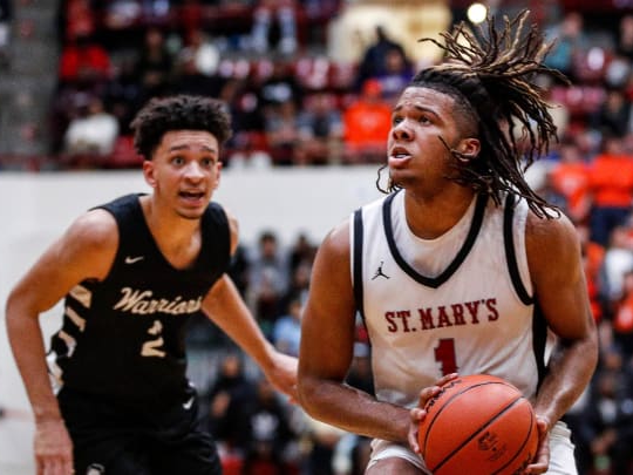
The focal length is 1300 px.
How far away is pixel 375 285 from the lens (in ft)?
15.2

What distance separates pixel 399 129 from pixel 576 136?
34.8 ft

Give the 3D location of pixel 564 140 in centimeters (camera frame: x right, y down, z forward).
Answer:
(284, -111, 1482)

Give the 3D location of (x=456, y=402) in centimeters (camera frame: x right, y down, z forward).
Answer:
(45, 54, 421)

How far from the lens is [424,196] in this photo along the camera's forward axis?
15.0ft

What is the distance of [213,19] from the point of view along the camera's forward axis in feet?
59.1

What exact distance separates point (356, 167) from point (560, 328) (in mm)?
10174

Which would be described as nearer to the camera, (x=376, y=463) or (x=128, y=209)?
(x=376, y=463)

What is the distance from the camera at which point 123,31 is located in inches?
705

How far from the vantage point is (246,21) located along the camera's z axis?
18.1 metres

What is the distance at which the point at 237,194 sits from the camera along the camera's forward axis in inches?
581

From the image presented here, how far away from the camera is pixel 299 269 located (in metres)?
13.2

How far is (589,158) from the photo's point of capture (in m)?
14.3

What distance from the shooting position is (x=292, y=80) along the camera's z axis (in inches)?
623

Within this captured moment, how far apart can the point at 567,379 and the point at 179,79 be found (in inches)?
450

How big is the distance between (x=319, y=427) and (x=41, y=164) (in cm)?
529

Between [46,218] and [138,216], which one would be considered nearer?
[138,216]

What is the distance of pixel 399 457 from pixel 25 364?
5.51 ft

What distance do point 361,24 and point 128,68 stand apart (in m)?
3.58

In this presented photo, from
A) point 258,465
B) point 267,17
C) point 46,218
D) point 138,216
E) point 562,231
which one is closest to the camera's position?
point 562,231

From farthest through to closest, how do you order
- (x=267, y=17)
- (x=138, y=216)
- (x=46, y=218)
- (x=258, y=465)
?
(x=267, y=17) → (x=46, y=218) → (x=258, y=465) → (x=138, y=216)

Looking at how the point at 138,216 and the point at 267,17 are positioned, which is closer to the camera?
the point at 138,216

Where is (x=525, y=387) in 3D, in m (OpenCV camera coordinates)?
(0.75, 0.54, 4.65)
